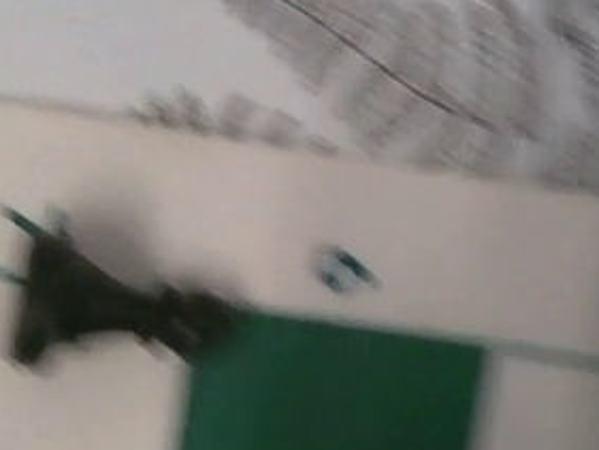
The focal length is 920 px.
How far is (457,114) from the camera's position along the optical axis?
4.38 inches

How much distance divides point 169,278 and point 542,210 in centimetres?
4.5

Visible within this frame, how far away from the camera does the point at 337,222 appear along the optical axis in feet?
0.357

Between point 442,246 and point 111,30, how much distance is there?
0.046 m

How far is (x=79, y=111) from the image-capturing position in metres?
0.107

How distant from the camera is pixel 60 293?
3.96 inches

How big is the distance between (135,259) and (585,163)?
0.183 feet

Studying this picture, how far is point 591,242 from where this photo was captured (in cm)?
11.0

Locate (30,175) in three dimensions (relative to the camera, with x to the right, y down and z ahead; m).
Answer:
(-0.031, -0.006, 0.106)

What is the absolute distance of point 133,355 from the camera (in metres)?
0.107

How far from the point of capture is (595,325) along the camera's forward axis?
0.110m

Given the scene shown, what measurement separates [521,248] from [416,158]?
0.017 m

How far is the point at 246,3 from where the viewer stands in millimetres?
108

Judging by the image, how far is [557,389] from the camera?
0.111 m

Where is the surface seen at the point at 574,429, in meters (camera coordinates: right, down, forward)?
(0.034, 0.025, 0.111)

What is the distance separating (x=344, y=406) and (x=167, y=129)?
1.53 inches

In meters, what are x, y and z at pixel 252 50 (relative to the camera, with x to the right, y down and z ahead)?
(-0.006, -0.020, 0.109)
